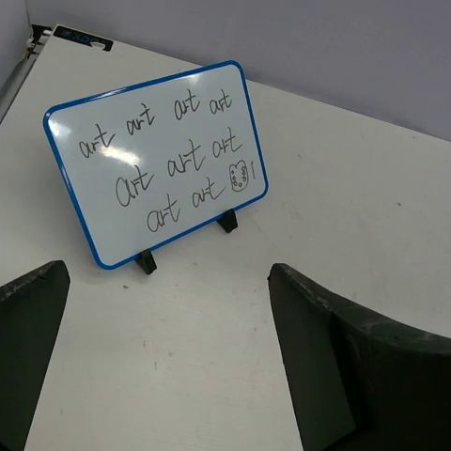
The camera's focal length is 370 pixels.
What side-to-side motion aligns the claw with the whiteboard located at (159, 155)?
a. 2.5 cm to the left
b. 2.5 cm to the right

a.

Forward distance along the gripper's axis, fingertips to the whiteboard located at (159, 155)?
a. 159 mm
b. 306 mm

b.

